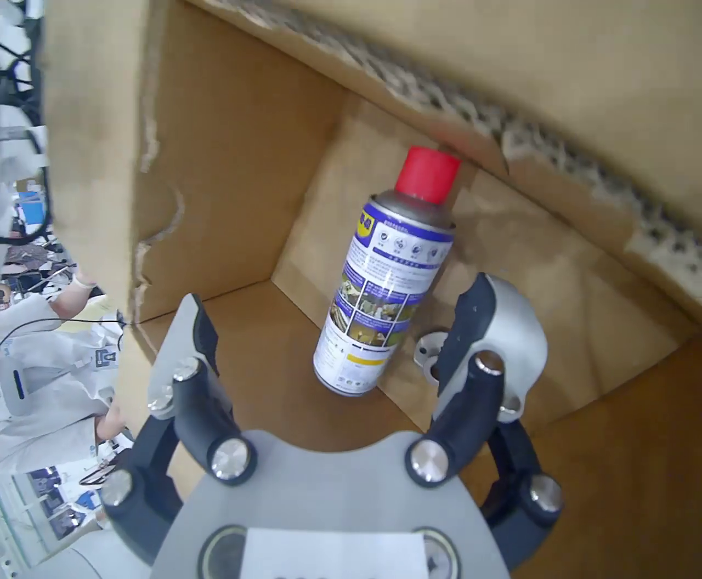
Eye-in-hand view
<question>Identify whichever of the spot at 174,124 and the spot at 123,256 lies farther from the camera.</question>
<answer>The spot at 123,256</answer>
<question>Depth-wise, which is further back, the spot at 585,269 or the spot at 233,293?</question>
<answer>The spot at 233,293</answer>
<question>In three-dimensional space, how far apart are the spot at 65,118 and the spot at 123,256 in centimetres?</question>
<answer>Roughly 9.4 centimeters</answer>
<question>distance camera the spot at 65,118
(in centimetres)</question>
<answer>Roughly 15.0 centimeters</answer>
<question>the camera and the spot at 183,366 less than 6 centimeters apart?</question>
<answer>No</answer>
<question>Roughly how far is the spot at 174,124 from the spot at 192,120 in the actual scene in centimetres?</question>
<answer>Roughly 1.0 centimeters</answer>
